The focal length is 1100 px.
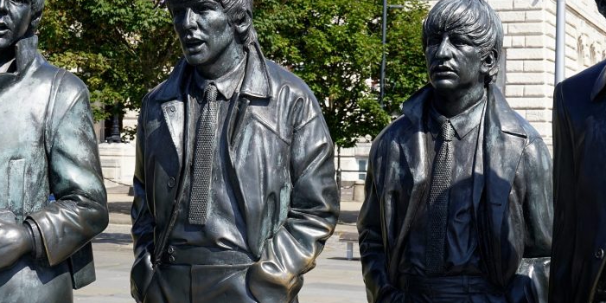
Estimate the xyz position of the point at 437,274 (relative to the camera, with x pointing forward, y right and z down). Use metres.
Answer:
(4.57, 0.56, 0.51)

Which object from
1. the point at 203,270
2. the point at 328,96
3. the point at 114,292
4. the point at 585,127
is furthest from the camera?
the point at 328,96

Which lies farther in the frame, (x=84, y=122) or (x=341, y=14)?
(x=341, y=14)

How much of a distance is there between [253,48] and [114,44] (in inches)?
663

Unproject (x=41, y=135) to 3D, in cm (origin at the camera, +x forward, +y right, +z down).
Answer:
(448, -106, -6)

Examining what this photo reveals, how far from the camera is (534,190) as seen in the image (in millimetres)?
4670

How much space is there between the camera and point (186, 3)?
4550mm

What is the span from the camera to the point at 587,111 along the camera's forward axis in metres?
3.68

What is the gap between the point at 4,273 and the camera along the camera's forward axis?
4.33 m

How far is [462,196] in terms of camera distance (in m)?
4.61

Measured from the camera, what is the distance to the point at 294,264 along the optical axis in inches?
177

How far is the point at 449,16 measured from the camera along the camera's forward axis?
4.69 meters

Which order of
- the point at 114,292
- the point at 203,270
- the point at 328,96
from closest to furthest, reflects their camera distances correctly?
the point at 203,270 → the point at 114,292 → the point at 328,96

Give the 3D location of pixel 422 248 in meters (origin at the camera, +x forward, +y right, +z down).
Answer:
(4.62, 0.50, 0.41)

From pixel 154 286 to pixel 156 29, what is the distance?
1658 cm

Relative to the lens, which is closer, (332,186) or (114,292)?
(332,186)

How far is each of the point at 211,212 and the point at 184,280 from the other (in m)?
0.30

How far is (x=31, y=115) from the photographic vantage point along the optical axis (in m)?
4.47

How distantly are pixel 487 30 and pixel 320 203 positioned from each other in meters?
1.05

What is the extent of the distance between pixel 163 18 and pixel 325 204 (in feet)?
52.0

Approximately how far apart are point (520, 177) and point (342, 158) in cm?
3512

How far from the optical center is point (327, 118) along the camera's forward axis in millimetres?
27859

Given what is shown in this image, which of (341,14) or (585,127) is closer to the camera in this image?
(585,127)
